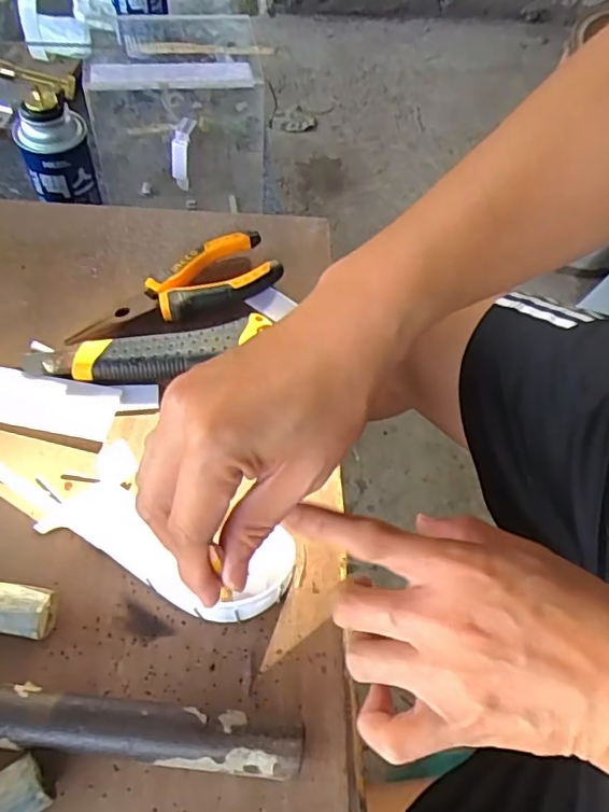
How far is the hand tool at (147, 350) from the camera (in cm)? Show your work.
Opposite edges: (23, 365), (268, 326)
Real span across the view ≈ 16.9 cm
Apparent span = √((268 − 23)² + (365 − 326)²) = 248 px
Focal length ≈ 610 px
Depth = focal length × real span / apparent span = 610 × 16.9 / 248 = 41.6 cm
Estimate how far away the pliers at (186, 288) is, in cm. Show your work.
Opposite edges: (65, 340), (282, 267)
Real span across the view ≈ 16.6 cm
Apparent span = √((282 − 65)² + (340 − 267)²) = 229 px
Depth = focal length × real span / apparent span = 610 × 16.6 / 229 = 44.2 cm
